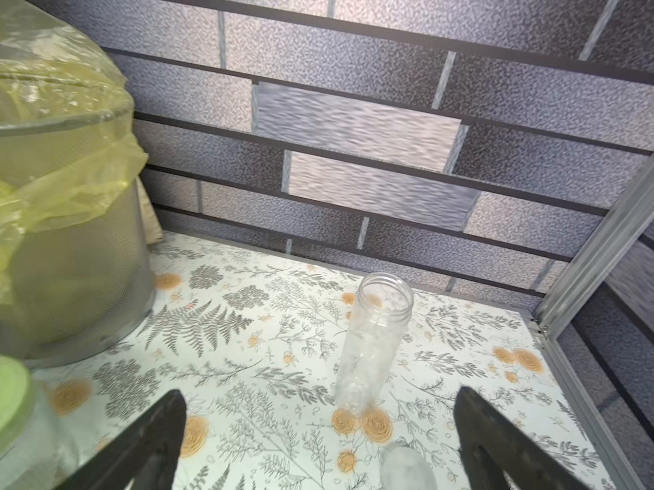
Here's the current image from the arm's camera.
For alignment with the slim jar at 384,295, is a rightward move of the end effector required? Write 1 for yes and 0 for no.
1
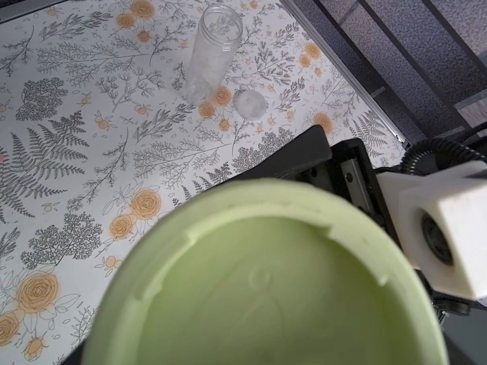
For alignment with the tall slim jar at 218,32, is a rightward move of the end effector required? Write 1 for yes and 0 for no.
0
